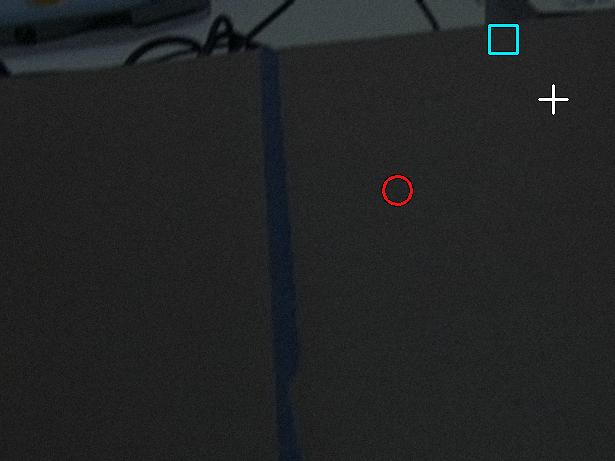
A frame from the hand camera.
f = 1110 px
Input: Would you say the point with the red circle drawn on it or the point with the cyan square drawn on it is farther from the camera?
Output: the point with the cyan square drawn on it
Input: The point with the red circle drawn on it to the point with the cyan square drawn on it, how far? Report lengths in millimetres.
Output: 155 millimetres
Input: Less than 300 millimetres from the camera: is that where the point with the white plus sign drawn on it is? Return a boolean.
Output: false
